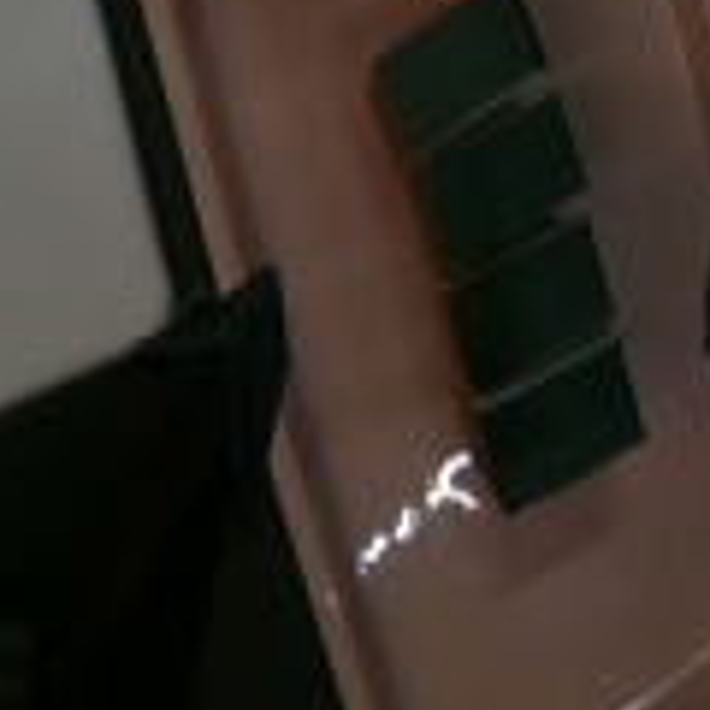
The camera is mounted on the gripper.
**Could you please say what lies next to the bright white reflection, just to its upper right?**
A row of dark green blocks

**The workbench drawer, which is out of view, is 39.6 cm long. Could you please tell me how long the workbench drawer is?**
39.6 cm

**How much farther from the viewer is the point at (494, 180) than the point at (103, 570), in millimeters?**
Roughly 127 millimeters

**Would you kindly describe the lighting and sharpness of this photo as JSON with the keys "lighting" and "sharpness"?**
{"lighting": "dim", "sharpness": "blurry"}

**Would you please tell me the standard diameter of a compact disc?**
12 cm

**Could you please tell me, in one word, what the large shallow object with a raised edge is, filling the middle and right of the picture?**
Tray

